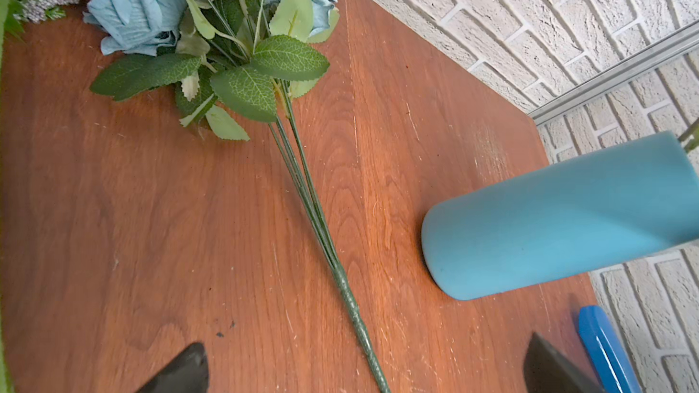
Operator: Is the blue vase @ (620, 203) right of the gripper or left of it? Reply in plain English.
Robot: Easy: right.
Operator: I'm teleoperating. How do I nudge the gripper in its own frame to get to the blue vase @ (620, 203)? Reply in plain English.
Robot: Move the gripper 0.179 m right, 0.033 m down and 0.129 m forward.
